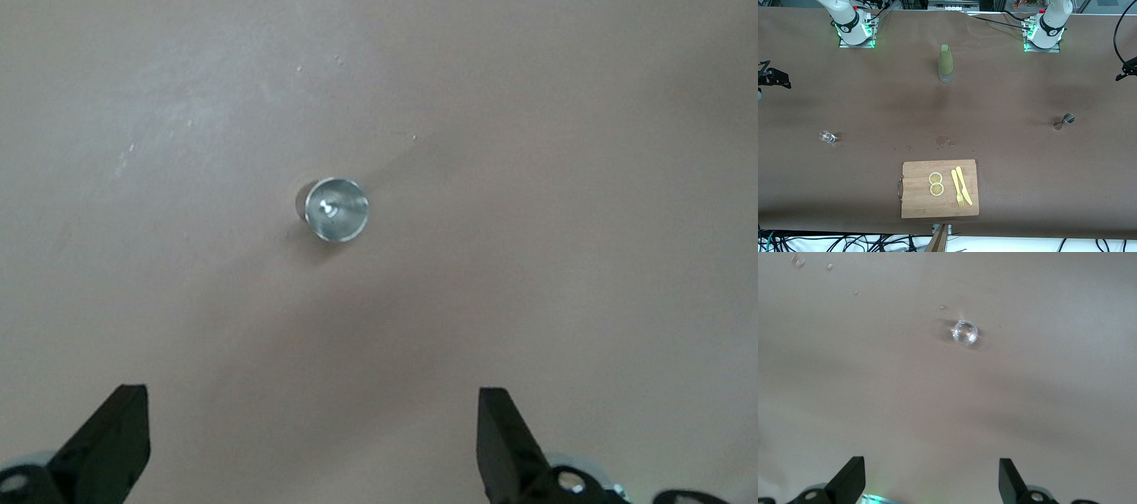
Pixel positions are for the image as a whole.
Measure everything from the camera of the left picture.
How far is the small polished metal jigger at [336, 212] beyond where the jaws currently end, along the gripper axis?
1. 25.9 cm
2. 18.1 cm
1
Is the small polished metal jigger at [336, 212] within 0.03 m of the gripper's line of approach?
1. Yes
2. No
1
